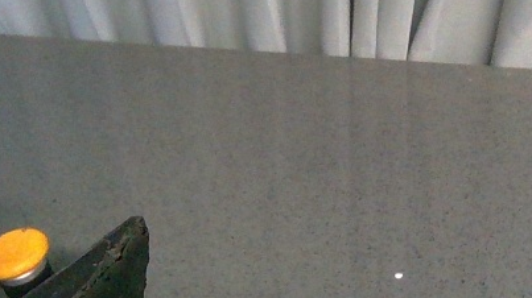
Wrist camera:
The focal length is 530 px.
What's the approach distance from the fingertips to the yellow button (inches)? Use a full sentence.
Counting only the direction the gripper points, the yellow button is ahead of the jaw tips by 6 inches.
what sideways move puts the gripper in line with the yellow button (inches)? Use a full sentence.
Centering the tool tip on the yellow button calls for a sideways translation of 8 inches left.
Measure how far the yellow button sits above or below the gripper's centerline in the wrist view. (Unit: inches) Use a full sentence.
On the wrist cam picture, the yellow button is away from where the fingers aim, vertically, by 6 inches down.
